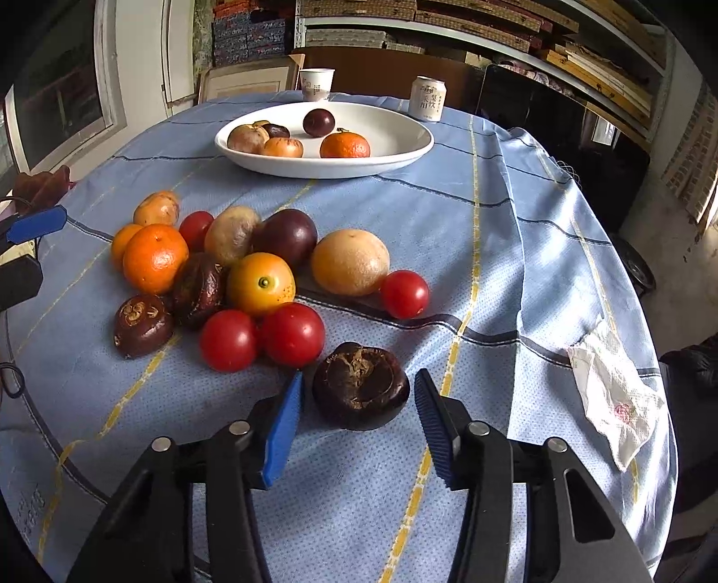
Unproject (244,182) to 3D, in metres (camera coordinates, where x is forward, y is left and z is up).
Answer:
(0.238, 0.116, 0.123)

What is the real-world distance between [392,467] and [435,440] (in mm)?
37

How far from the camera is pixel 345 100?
495 mm

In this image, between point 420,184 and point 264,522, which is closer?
point 264,522

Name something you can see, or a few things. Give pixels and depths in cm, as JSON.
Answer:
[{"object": "blue cloth", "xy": [494, 251], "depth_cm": 19.1}]

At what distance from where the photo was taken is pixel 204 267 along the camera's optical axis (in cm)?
13.0

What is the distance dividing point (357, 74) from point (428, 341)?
1395 mm

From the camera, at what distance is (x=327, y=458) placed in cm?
10.8

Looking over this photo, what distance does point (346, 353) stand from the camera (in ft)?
0.397

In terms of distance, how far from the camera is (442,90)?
0.379 m

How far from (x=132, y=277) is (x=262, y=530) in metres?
0.156

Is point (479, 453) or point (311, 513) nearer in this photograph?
point (479, 453)

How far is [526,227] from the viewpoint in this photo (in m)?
0.232

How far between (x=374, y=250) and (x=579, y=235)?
0.258 meters

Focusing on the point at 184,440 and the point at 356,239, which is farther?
the point at 356,239

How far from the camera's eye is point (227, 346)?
0.112 m

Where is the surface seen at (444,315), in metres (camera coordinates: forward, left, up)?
(0.150, -0.047, -0.005)

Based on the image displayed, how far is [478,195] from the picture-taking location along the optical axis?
26.1cm
